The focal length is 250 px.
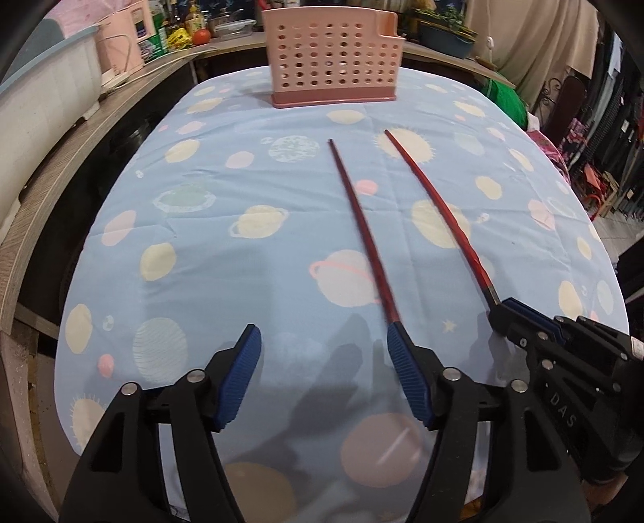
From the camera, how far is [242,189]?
0.667 feet

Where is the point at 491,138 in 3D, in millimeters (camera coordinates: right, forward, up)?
(247, 269, 179)

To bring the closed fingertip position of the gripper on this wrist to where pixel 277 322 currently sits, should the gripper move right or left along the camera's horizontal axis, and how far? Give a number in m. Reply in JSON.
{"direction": "left", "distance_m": 0.028}

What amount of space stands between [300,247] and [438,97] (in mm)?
392

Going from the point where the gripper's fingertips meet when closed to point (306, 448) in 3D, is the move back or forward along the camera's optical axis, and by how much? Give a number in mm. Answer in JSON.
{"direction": "back", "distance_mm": 22}

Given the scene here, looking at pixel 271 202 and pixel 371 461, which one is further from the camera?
pixel 271 202

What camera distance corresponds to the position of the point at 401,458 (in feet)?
0.340

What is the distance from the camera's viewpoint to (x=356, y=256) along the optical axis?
0.559ft

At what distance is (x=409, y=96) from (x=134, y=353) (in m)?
0.473

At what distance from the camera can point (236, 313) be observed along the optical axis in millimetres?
149

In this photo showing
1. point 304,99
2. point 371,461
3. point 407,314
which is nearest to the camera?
point 371,461

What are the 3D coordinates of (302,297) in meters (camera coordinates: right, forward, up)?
(-0.013, 0.155, -0.023)

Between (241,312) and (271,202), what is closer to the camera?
(241,312)

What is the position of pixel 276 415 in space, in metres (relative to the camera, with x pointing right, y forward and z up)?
(-0.026, 0.118, -0.087)

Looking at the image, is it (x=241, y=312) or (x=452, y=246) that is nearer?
(x=241, y=312)

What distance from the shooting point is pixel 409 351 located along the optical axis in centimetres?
9.2

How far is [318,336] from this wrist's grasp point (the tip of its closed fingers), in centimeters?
1.6

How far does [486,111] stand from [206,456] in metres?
0.564

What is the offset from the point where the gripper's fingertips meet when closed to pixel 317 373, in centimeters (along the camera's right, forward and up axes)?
(-0.3, 0.1, -3.0)

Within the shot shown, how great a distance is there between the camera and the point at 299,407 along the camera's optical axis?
0.121m

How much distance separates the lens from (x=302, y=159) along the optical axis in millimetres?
224

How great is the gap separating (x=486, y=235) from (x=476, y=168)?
10.0cm

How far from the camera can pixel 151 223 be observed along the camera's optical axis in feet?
0.611

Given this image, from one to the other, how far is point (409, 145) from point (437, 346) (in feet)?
0.688

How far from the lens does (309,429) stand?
115mm

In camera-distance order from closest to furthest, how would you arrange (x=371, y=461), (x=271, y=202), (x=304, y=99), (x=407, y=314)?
(x=371, y=461) → (x=407, y=314) → (x=271, y=202) → (x=304, y=99)

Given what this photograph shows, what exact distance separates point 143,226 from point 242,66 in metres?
0.757
